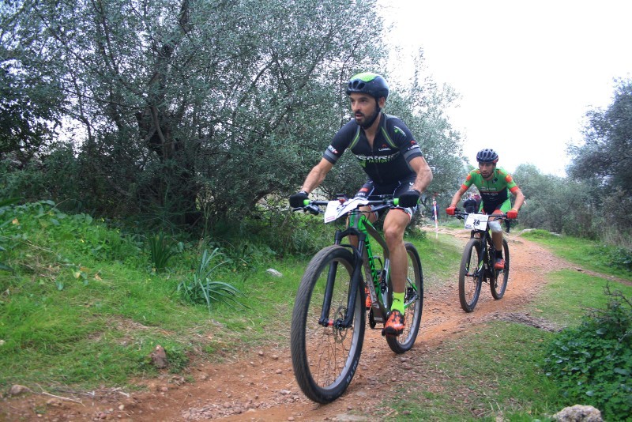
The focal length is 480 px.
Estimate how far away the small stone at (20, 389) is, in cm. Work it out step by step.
Opposite edges: (8, 392), (29, 389)
Actual span ≈ 14.4 cm
Span in the image = √((29 - 8)² + (392 - 389)²) = 21 px
Distance = focal length · actual span / span in the image = 480 · 14.4 / 21 = 329.1 cm
